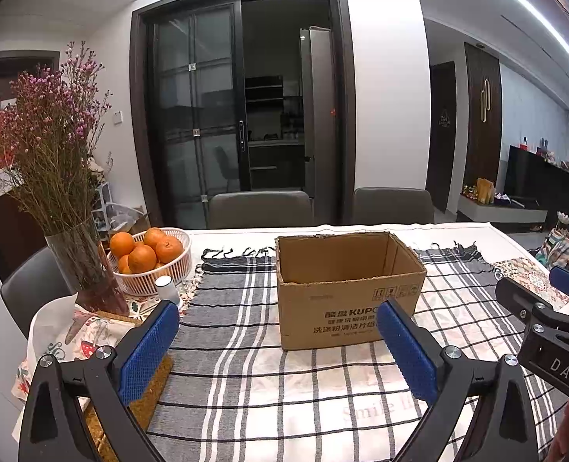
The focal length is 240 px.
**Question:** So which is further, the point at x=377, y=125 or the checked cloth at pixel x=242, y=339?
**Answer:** Given the point at x=377, y=125 and the checked cloth at pixel x=242, y=339, the farther one from the lens is the point at x=377, y=125.

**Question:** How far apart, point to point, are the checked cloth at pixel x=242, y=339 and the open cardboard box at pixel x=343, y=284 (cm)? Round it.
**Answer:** The distance from the checked cloth at pixel x=242, y=339 to the open cardboard box at pixel x=343, y=284 is 22 cm.

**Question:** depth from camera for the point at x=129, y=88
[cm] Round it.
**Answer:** The range from the camera to the point at x=129, y=88 is 125 cm.

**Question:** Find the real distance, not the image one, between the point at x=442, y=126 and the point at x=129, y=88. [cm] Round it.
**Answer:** The actual distance between the point at x=442, y=126 and the point at x=129, y=88 is close to 364 cm.

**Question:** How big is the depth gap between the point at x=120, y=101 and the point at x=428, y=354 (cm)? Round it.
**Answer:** Taking the point at x=428, y=354 as the reference, the point at x=120, y=101 is farther away by 122 cm.

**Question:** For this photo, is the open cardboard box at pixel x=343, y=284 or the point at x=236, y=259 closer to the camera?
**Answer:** Of the point at x=236, y=259 and the open cardboard box at pixel x=343, y=284, the one nearer the lens is the open cardboard box at pixel x=343, y=284.

